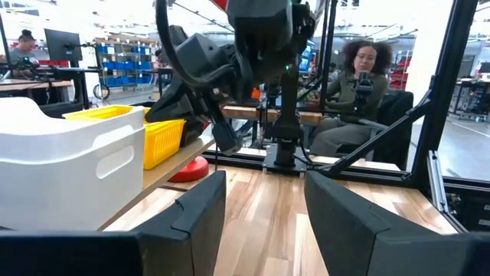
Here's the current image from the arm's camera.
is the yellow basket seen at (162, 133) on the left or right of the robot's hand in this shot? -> Left.
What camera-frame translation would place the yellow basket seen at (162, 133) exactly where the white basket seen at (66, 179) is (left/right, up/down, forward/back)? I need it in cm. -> Left by 1.3 cm, then down by 4.0 cm, then back by 18.1 cm.
